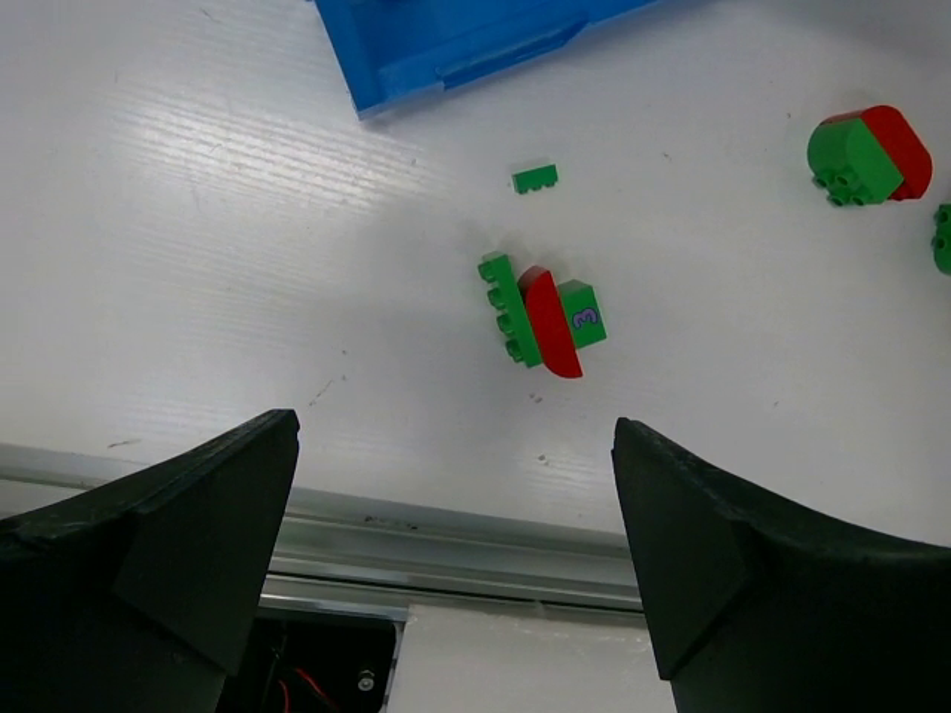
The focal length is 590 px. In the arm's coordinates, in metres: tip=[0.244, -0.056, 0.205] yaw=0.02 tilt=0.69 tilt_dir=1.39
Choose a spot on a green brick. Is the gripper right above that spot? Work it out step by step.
Green brick: at (537, 178)
Where the gripper would land: (411, 321)
Offset right in the image: about 0.070 m
Offset up in the image: about 0.080 m
Image right, in the arm's axes = (cos(yaw), sin(yaw)) = (cos(0.02), sin(0.02)) = (1.000, 0.020)
Image up, in the arm's axes = (-sin(yaw), cos(yaw)) = (-0.020, 1.000)
Move = offset right * image right + offset up * image up = 0.070 * (1.000, 0.020) + 0.080 * (-0.020, 1.000) = (0.068, 0.081) m
New position = tip + move = (0.244, -0.056) + (0.068, 0.081) = (0.312, 0.025) m
Length of the move = sqrt(0.068^2 + 0.081^2) = 0.106 m
Lined up (within 0.02 m)? 0.106 >= 0.02, so no
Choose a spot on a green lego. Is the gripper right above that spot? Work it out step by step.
Green lego: at (850, 164)
Where the gripper would land: (411, 321)
Offset right in the image: about 0.241 m
Offset up in the image: about 0.090 m
Image right, in the arm's axes = (cos(yaw), sin(yaw)) = (cos(0.02), sin(0.02)) = (1.000, 0.020)
Image up, in the arm's axes = (-sin(yaw), cos(yaw)) = (-0.020, 1.000)
Move = offset right * image right + offset up * image up = 0.241 * (1.000, 0.020) + 0.090 * (-0.020, 1.000) = (0.239, 0.095) m
New position = tip + move = (0.244, -0.056) + (0.239, 0.095) = (0.483, 0.039) m
Length of the move = sqrt(0.239^2 + 0.095^2) = 0.257 m
Lined up (within 0.02 m)? 0.257 >= 0.02, so no
